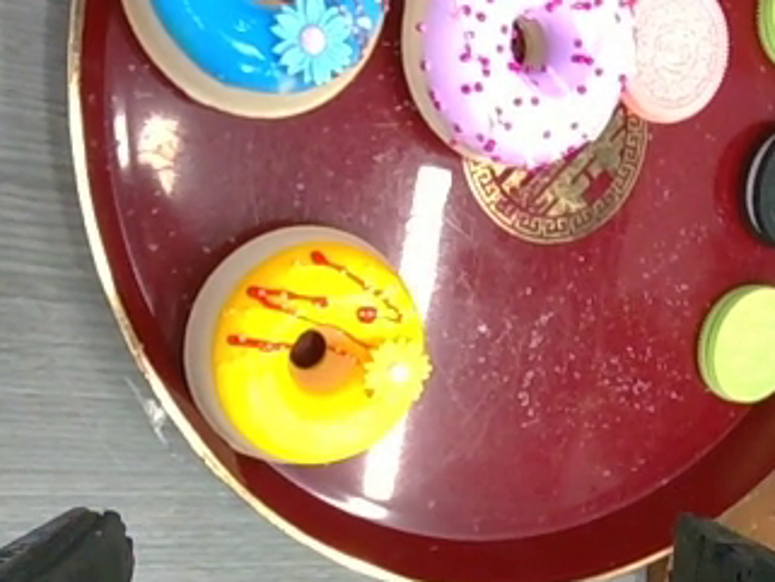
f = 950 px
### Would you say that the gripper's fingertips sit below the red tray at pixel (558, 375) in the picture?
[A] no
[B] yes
[B] yes

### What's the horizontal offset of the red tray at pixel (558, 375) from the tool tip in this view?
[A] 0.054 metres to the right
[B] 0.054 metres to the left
[A] 0.054 metres to the right

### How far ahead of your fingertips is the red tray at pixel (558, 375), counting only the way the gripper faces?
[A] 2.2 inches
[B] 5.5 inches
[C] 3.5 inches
[B] 5.5 inches

